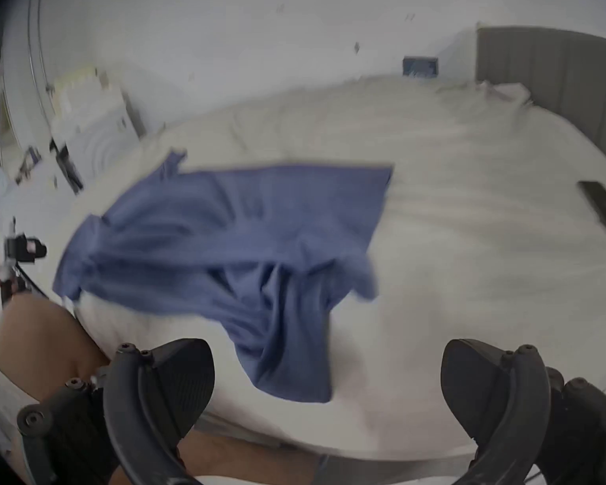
Note to self: check how much farther the spot at <479, 76> is from the camera than the spot at <404, 402>. Report lengths in millimetres. Answer in a sentence.
That's about 471 mm.
Note to self: check how much farther the spot at <490, 217> is from the camera than the spot at <398, 379>. Report lengths in millimetres. Answer in a sentence.
That's about 50 mm.
Note to self: check how much farther the spot at <199, 96> is from the camera than the spot at <253, 159>. Report lengths in millimetres. Answer in a sentence.
That's about 747 mm.
How far off is the spot at <339, 121> from whoever took this picture? Report lengths in millimetres. Tell me briefly.
Roughly 412 mm from the viewpoint.
distance the spot at <404, 402> and the spot at <479, 76>
Report lengths in millimetres. Answer in a sentence.
My estimate is 1181 mm.
I'm wondering how far the spot at <398, 379> is from the spot at <339, 121>. Report lengths in millimetres. Answer in a sentence.
The distance is about 446 mm.
How much is the distance from the spot at <490, 217> to the spot at <199, 96>? Report lengths in millimetres. Tell me briefly.
Roughly 1556 mm.
